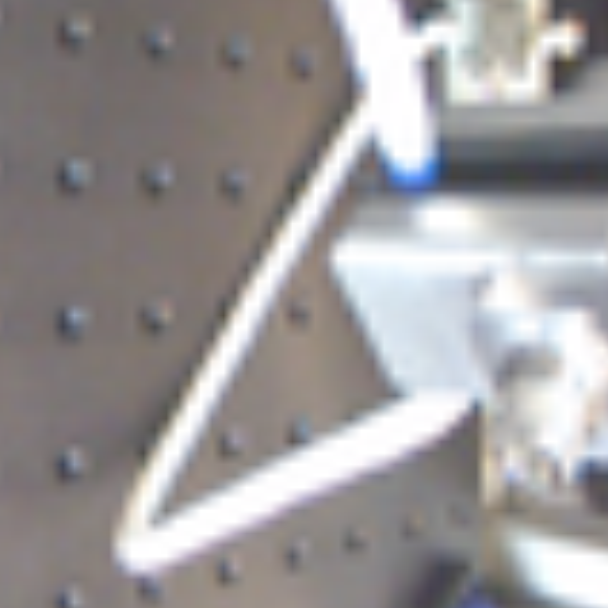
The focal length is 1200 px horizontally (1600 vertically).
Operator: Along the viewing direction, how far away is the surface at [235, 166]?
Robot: Roughly 30.6 cm.
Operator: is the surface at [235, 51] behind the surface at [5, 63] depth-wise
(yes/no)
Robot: Yes.
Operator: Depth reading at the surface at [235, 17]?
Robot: Roughly 30.4 cm.
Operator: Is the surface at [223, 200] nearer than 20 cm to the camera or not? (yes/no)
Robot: No.
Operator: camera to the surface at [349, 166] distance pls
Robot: Roughly 33.7 cm.
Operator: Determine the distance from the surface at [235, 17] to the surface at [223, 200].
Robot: Roughly 3.6 cm.
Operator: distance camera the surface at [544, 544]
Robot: Roughly 39.6 cm.
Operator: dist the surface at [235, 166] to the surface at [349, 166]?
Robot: Roughly 4.4 cm.
